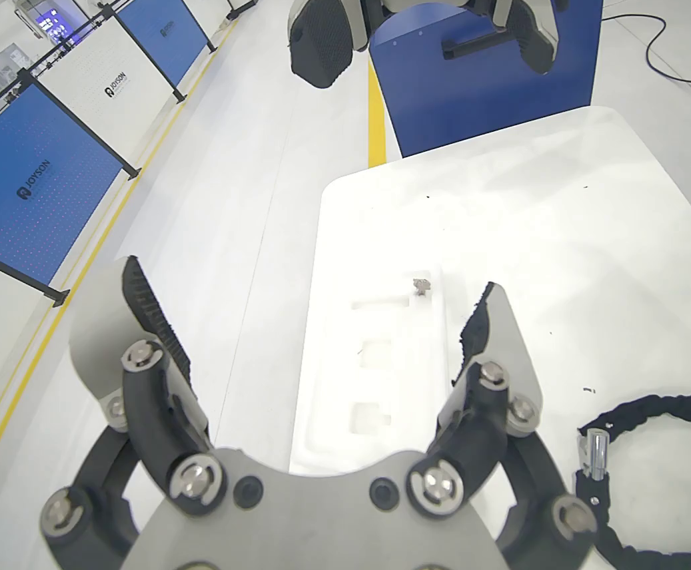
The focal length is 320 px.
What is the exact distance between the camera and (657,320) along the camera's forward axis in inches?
15.63

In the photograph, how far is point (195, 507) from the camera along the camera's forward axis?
0.055 metres

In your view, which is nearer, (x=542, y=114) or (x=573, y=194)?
(x=573, y=194)

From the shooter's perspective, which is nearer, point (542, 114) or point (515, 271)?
point (515, 271)

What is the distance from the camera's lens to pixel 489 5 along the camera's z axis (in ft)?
0.563

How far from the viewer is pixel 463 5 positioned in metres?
0.185

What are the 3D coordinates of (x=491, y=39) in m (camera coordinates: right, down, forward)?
(0.266, -0.443, 0.555)

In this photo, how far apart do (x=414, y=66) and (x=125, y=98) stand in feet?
12.541

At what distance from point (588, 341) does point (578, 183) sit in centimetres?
27.6

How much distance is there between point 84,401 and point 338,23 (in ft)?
7.022

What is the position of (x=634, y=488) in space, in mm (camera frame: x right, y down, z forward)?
(296, 209, 329)

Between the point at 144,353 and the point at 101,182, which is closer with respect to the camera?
the point at 144,353

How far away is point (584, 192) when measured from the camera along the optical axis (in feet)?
1.709

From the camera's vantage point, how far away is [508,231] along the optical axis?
53.6 cm

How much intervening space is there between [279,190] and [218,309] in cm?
81.4

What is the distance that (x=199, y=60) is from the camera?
422.6 centimetres

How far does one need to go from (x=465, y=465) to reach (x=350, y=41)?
0.233 m

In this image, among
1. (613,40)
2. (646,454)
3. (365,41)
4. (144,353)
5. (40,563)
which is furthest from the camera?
(613,40)

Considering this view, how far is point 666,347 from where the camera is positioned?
38.0cm

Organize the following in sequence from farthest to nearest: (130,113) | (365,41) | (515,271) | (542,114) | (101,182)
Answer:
(130,113) > (101,182) > (542,114) > (515,271) > (365,41)

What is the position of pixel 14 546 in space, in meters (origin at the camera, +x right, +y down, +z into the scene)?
(-1.570, 1.264, 1.275)

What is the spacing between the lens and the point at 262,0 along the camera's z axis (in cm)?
492.0

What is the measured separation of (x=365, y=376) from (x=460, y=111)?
601 millimetres
